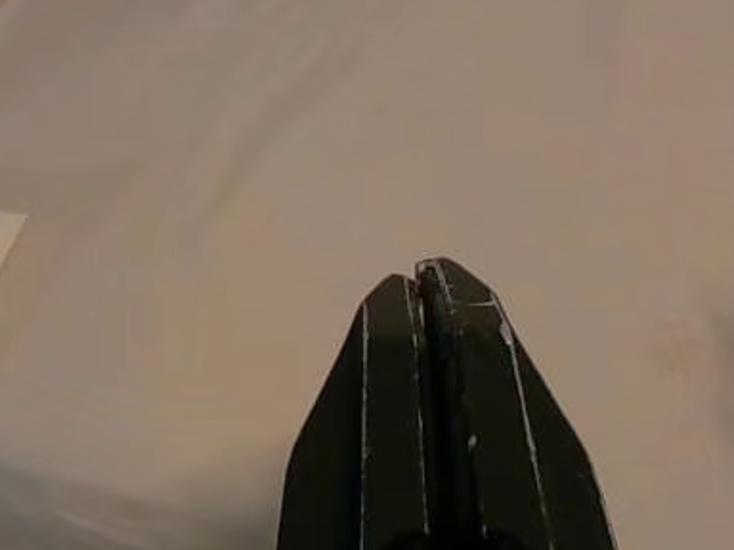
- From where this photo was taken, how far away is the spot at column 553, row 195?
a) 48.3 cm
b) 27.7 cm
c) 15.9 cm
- a
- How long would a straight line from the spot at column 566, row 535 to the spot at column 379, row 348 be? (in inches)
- 1.1 in
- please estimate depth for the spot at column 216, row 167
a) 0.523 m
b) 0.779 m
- a
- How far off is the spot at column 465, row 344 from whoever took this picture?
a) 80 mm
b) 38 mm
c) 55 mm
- a
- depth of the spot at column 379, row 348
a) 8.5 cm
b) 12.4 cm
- a
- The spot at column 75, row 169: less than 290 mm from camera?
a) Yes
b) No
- b
